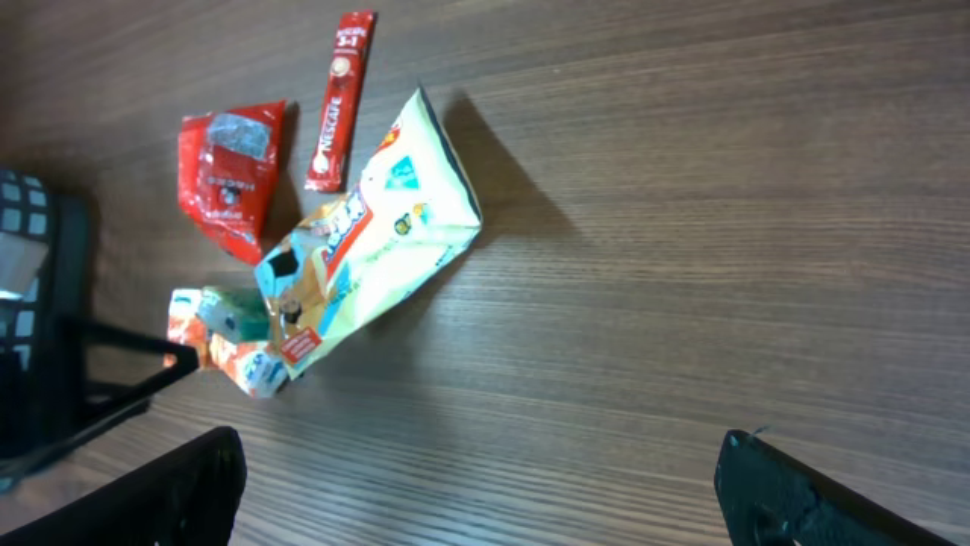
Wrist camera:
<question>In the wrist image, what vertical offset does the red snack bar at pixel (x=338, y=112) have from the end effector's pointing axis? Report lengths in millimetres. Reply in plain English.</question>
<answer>Move 22 millimeters up.</answer>
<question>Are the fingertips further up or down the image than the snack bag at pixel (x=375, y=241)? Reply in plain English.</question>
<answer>The fingertips are further down in the image.</answer>
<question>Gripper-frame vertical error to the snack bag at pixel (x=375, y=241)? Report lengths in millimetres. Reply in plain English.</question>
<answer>Move the gripper 50 millimeters down.</answer>
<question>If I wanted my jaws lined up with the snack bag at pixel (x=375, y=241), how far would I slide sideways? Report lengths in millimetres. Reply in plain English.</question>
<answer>It comes to 74 millimeters left.</answer>
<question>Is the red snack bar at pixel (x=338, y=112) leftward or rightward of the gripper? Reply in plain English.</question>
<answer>That's left.</answer>
